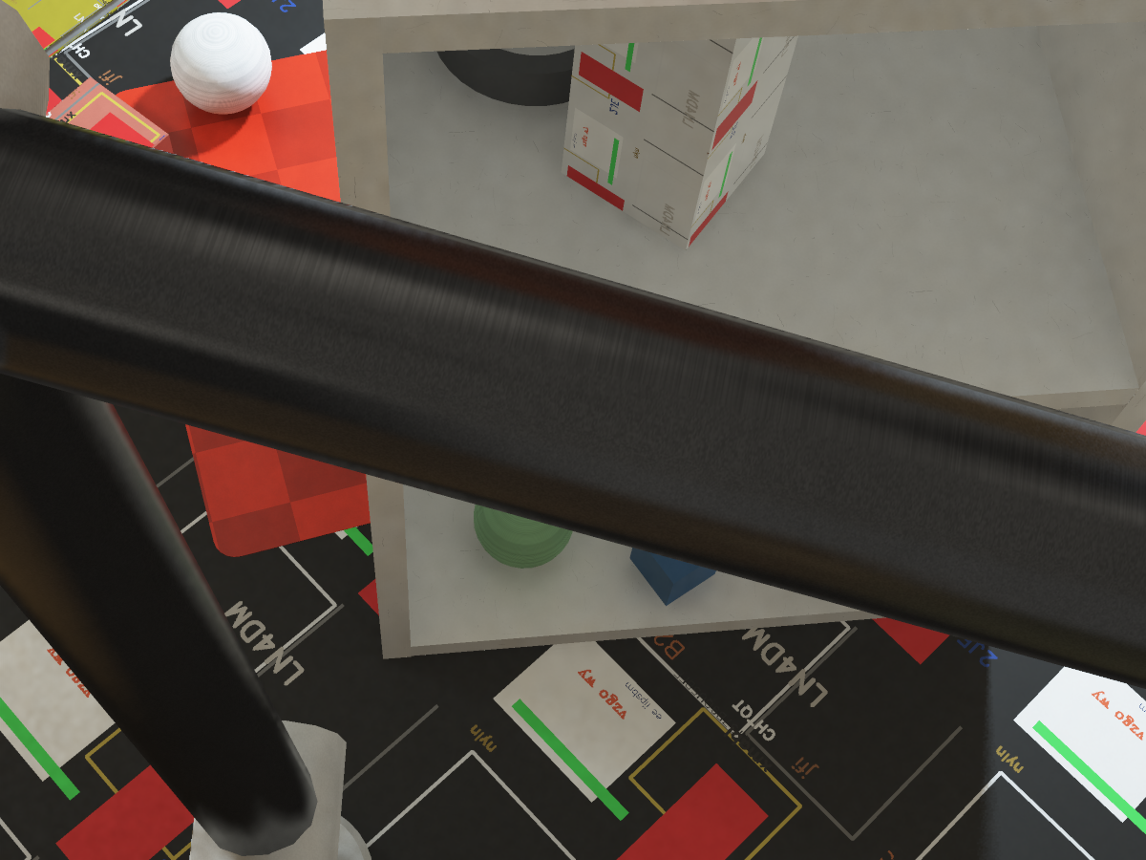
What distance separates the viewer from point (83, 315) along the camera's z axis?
30.2 cm

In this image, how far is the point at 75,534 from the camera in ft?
1.360

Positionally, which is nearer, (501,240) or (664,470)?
(664,470)

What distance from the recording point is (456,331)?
0.305 meters

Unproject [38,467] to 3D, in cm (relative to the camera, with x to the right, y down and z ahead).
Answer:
(-11.9, 0.8, 38.2)

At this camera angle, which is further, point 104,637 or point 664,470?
point 104,637

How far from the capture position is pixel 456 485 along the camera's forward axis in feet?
1.044

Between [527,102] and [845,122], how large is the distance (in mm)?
149

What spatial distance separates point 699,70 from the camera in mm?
658

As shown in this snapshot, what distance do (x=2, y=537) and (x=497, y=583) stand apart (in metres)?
0.576

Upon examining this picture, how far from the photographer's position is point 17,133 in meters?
0.307

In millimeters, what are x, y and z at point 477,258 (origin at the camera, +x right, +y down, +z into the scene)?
(-18, -32, 316)

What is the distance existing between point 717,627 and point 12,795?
39.6 cm

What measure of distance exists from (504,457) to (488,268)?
0.115 feet

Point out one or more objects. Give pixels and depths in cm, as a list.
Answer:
- ball (221, 63): 106.6 cm

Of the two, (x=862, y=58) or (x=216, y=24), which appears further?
(x=216, y=24)

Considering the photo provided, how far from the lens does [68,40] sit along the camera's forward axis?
3.721ft

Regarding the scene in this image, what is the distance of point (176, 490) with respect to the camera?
999 mm
